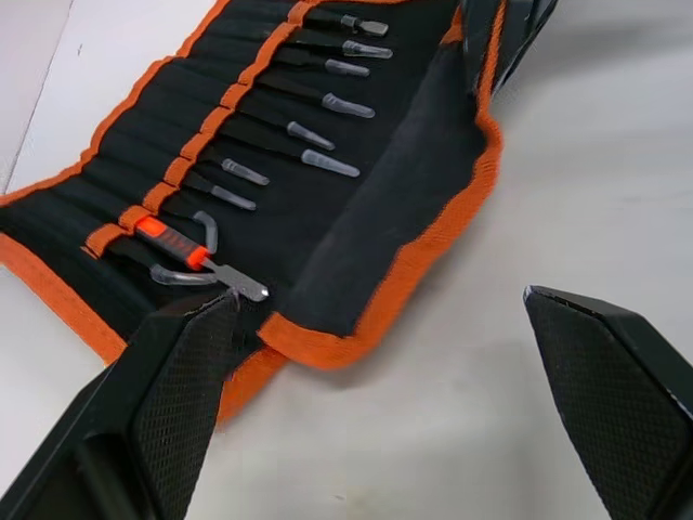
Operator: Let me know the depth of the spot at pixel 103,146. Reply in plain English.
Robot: The distance between the lens and the spot at pixel 103,146 is 21.6 centimetres.
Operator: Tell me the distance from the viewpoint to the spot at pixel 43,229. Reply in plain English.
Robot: The spot at pixel 43,229 is at a depth of 18.4 centimetres.
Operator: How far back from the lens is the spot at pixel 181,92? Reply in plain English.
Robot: In camera coordinates, the spot at pixel 181,92 has a depth of 22.0 centimetres.
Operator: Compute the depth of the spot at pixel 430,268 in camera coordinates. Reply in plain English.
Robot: The distance from the camera to the spot at pixel 430,268 is 15.2 centimetres.
